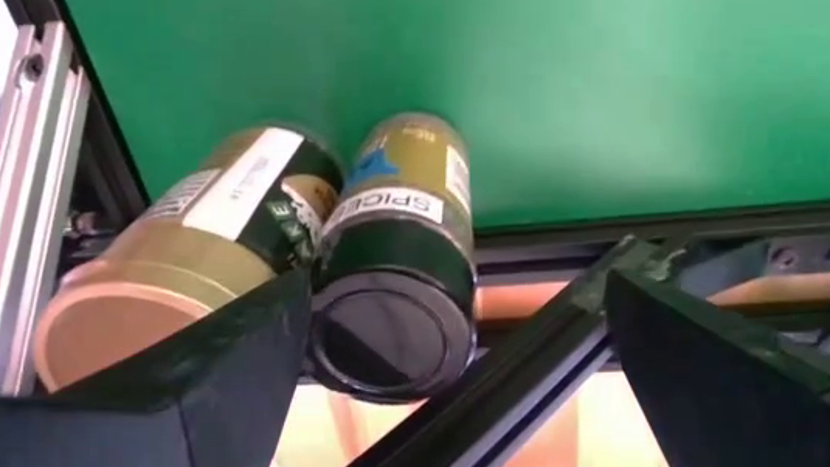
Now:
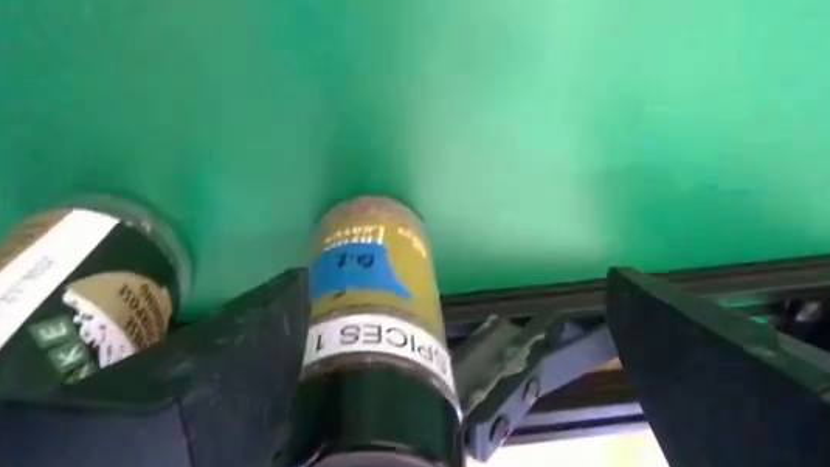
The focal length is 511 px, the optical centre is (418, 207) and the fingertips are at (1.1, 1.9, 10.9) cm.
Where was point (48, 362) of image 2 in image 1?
[282, 231]
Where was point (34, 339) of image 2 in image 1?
[271, 213]
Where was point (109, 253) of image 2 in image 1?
[303, 161]
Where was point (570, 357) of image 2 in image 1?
[708, 272]
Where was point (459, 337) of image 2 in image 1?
[594, 255]
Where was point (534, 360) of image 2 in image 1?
[675, 271]
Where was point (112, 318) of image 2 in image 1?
[314, 210]
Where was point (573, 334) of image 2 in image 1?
[707, 253]
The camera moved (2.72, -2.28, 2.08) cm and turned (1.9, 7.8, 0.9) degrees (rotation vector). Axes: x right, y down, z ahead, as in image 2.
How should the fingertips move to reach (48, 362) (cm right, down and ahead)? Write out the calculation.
Match in image 1: (282, 231)
Lens distortion: small
Corrected for the turn = (282, 231) rotated by (-1.9, -7.8, -0.9) degrees = (204, 252)
Shift in x = 204 − 48 = 156 px
Pixels from centre = 204 − 418 = -214 px
Depth = (focal length × move right − pixels from centre × move ahead) ÷ shift = (511 × 2.72 − (-214) × 2.08) ÷ 156 = (1389.92 − (-445.12)) ÷ 156 = 1835.04 ÷ 156 = 11.8 cm
Right of the camera ≈ -8.7 cm
Down from the camera ≈ 3.6 cm
Offset = (right, down, depth) − fingertips = (-8.7, 3.6, 11.8) − (1.1, 1.9, 10.9) = (-9.8, 1.7, 0.9) cm
Between the fingers? no
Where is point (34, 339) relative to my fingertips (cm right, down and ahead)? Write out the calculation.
Match in image 1: (271, 213)
Lens distortion: small
Corrected for the turn = (271, 213) rotated by (-1.9, -7.8, -0.9) degrees = (192, 234)
Shift in x = 192 − 34 = 158 px
Pixels from centre = 192 − 418 = -226 px
Depth = (focal length × move right − pixels from centre × move ahead) ÷ shift = (511 × 2.72 − (-226) × 2.08) ÷ 158 = (1389.92 − (-470.08)) ÷ 158 = 1860 ÷ 158 = 11.8 cm
Right of the camera = (x − centre x) × depth ÷ focal length = (34 − 418) × 11.8 ÷ 511 = -8.9 cm
Down from the camera = (y − centre y) × depth ÷ focal length = (339 − 207) × 11.8 ÷ 511 = 3.0 cm
Offset = (right, down, depth) − fingertips = (-8.9, 3.0, 11.8) − (1.1, 1.9, 10.9) = (-10.0, 1.1, 0.9) cm
Between the fingers? no
